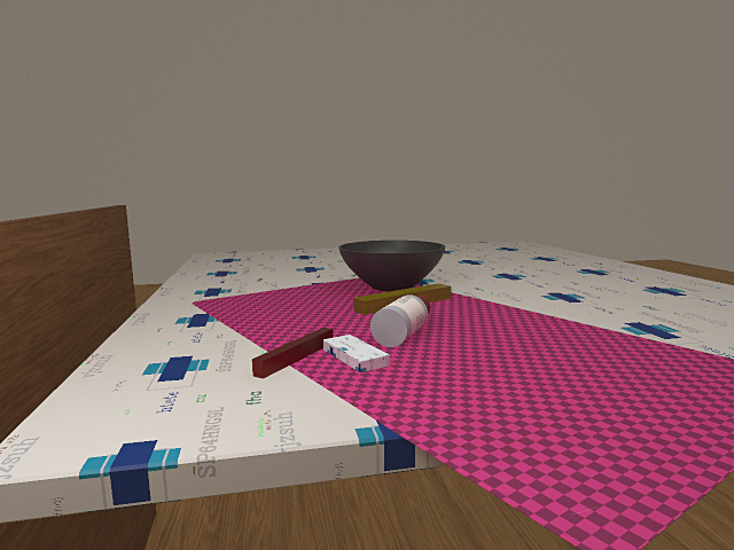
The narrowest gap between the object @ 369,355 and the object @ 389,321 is 2.0 centimeters.
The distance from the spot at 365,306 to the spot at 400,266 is 12.0 centimeters.
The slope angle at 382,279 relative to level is 45 degrees.
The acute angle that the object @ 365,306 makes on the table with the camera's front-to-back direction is 55 degrees.
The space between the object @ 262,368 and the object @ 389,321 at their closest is 4.3 centimeters.
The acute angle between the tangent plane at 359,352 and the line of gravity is 89 degrees.
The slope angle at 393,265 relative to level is 61 degrees.
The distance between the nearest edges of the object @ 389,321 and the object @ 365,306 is 6.1 centimeters.
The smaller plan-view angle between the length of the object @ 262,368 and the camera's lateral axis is 60 degrees.
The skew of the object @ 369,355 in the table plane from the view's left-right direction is 59 degrees.
